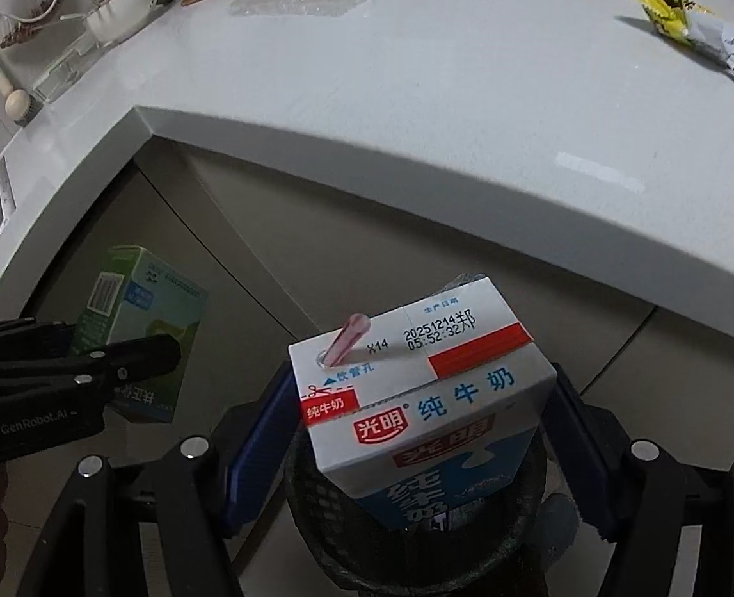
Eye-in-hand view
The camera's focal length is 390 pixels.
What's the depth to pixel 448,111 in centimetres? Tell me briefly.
The depth is 15.7 cm.
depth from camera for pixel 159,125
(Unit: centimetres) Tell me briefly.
I'd estimate 28.1 cm.
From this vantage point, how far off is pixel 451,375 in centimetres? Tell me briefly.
The camera is 9.6 cm from pixel 451,375.
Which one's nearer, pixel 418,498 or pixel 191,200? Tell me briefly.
Pixel 418,498 is the nearer one.
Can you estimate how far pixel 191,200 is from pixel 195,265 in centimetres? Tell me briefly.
8.1 cm or so.
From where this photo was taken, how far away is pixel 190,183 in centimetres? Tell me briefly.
The camera is 39.5 cm from pixel 190,183.
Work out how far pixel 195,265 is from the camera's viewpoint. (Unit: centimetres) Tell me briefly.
About 44.9 cm.
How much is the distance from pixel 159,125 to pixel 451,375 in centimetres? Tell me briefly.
That's roughly 31.9 cm.
